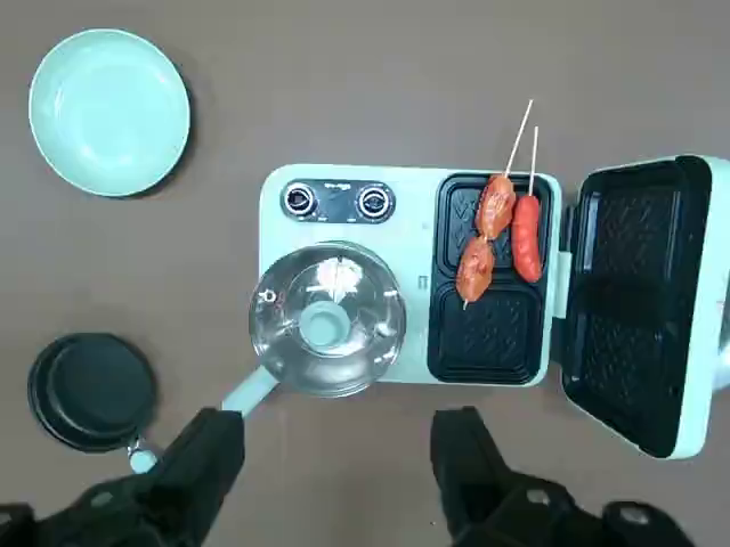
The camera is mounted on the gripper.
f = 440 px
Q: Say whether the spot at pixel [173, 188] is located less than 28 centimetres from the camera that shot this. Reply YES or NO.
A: NO
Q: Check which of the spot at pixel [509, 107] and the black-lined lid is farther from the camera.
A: the spot at pixel [509, 107]
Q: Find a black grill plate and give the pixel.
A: [492, 331]
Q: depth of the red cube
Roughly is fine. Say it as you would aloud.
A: no red cube in view
